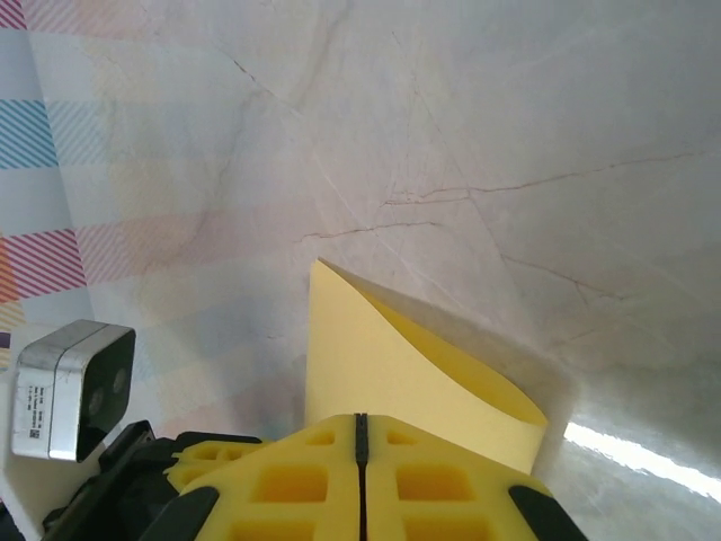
The sheet near column 383, row 373 has a depth from the camera of 5.6 inches.
Of the surface at column 541, row 134 and the surface at column 352, row 201, the one sitting further away is the surface at column 352, row 201.
From the viewpoint of this photo, the surface at column 557, row 126 is 3.4 inches away.
Seen from the camera, the surface at column 20, row 450 lies at a depth of 5.9 inches.
